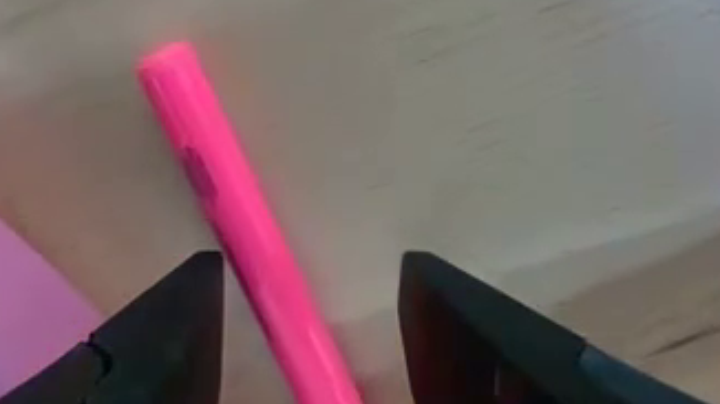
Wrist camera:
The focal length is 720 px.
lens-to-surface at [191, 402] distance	7.4 cm
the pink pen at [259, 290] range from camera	11.9 cm
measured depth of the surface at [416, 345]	9.8 cm
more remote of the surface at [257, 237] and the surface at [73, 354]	The surface at [257, 237]
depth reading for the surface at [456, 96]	11.4 cm
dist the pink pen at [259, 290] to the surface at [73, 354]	5.2 cm
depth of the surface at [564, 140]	11.8 cm
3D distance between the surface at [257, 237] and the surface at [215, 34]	3.3 cm
